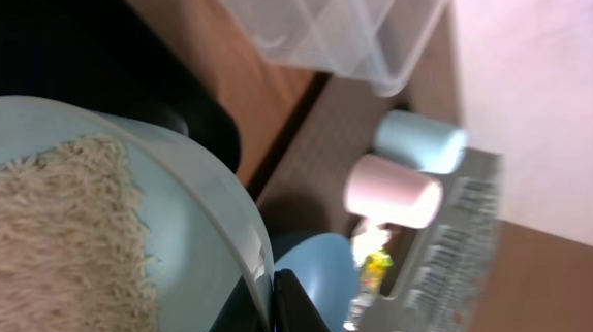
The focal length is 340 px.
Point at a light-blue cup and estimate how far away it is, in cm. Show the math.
Position in the image: (417, 141)
Opposite edges: (377, 130), (461, 155)
Size in the image = √((461 - 377)² + (155 - 130)²) = 88 px
Physical size ≈ 10.1 cm
Distance from the camera = focal length × physical size / size in the image = 340 × 10.1 / 88 = 39.0 cm
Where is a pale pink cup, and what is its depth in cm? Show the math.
Position in the image: (393, 195)
Opposite edges: (348, 179), (437, 210)
Size in the image = √((437 - 348)² + (210 - 179)²) = 94 px
Physical size ≈ 10.3 cm
Distance from the camera = focal length × physical size / size in the image = 340 × 10.3 / 94 = 37.3 cm
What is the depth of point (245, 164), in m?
0.260
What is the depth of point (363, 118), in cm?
37.8
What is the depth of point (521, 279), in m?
0.934
